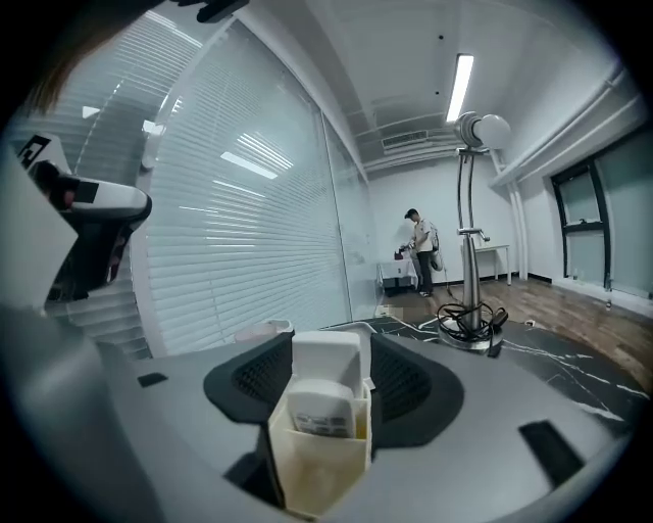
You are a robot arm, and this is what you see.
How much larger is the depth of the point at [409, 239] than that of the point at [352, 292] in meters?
1.86m
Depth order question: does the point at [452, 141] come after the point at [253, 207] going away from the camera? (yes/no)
yes
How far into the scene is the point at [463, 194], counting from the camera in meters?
2.52m
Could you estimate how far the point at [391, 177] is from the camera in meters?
3.17m
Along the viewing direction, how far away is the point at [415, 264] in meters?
2.90m
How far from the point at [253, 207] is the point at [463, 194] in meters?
3.85m
